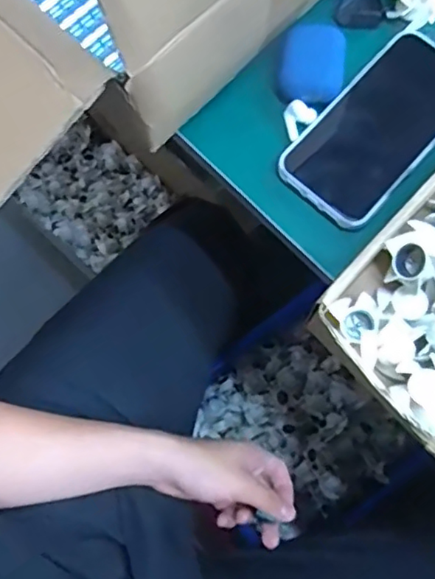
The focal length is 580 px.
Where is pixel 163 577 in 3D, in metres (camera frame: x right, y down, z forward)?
(-0.046, 0.248, 0.504)

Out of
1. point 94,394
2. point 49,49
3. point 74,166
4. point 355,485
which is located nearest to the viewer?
point 49,49

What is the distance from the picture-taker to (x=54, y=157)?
3.742 feet

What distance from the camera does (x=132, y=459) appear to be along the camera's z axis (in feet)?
1.66

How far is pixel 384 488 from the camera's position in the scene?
3.041ft

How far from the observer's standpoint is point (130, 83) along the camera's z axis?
35.4cm

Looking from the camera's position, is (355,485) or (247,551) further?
(355,485)

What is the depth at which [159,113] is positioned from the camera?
1.330 ft

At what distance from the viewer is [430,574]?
0.48 metres

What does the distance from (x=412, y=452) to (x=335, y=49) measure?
722 mm

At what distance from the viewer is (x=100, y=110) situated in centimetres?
108.7

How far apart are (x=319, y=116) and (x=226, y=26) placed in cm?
10.9

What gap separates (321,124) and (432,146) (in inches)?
3.40

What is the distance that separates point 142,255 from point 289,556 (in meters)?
0.33

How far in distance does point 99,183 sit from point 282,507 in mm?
762

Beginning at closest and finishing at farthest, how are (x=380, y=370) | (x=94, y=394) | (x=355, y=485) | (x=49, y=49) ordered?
(x=49, y=49) < (x=380, y=370) < (x=94, y=394) < (x=355, y=485)

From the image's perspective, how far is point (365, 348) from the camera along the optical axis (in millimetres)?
389

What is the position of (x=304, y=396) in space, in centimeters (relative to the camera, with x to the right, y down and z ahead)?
(14.3, 17.6, 95.0)

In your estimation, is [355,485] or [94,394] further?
[355,485]

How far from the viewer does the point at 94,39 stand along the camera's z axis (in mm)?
426

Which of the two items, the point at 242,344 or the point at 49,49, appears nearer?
the point at 49,49

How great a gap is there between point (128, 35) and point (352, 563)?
0.46 m

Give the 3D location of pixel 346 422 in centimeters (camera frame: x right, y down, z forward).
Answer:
(20.5, 21.0, 91.0)
